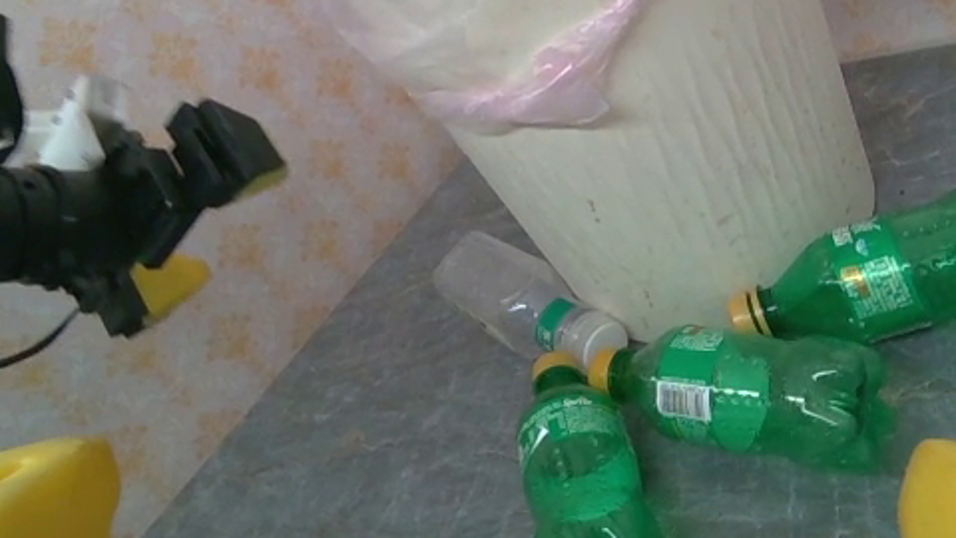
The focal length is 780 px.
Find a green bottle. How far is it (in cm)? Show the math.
Pixel: (592, 501)
Opposite edges: (533, 514), (642, 477)
Size in pixels = √((642 - 533)² + (514 - 477)²) = 115 px
Real size ≈ 5.7 cm
Distance from the camera = focal length × real size / size in pixels = 780 × 5.7 / 115 = 38.7 cm
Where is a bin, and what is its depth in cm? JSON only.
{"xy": [642, 92], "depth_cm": 38.2}
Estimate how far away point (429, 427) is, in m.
0.559
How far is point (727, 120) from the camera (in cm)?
40.0
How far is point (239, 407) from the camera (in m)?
0.789
